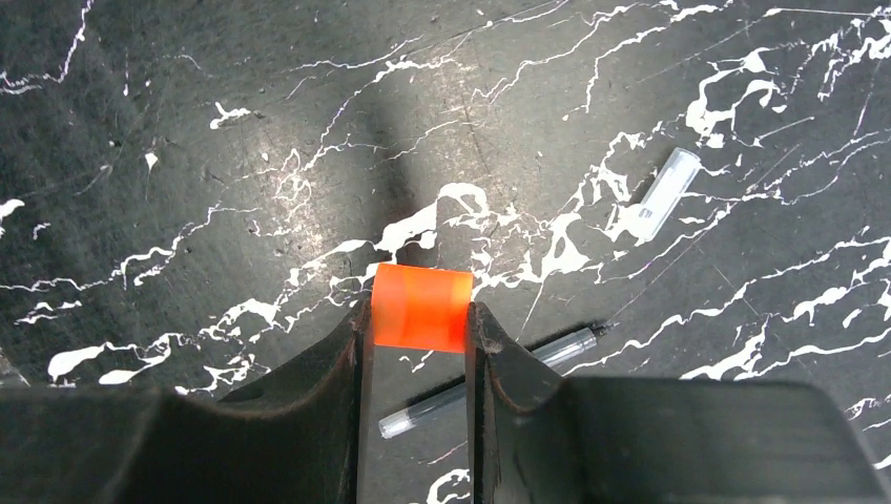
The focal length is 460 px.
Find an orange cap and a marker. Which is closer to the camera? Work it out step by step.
Orange cap: pixel (418, 294), depth ≈ 14.1 cm
Marker: pixel (555, 352), depth ≈ 21.3 cm
Comparison: 14.1 < 21.3
Closer to the camera: orange cap
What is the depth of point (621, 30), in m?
0.18
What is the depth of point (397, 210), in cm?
19.2
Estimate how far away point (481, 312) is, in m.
0.13
